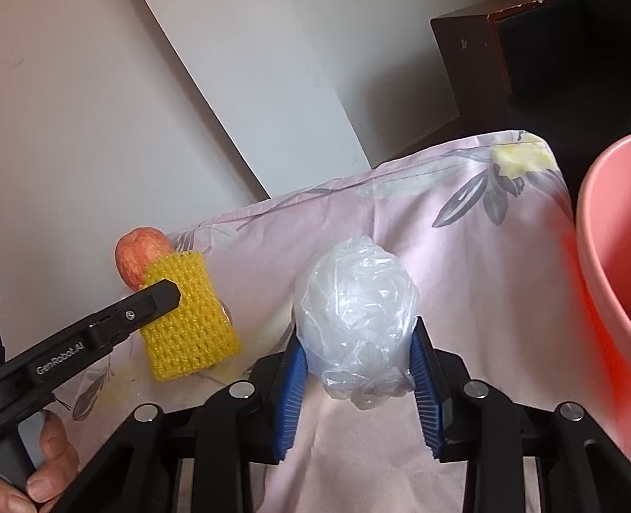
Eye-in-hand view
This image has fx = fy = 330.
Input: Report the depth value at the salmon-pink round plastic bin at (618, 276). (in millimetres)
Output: About 194 millimetres
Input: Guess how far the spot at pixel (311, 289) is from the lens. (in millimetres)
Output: About 108 millimetres
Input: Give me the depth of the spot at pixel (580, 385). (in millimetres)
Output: About 102 millimetres
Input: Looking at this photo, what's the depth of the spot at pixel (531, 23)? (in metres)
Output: About 0.462 metres
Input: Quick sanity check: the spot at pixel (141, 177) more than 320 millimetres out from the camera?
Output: Yes
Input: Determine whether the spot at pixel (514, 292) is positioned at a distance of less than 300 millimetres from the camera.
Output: Yes
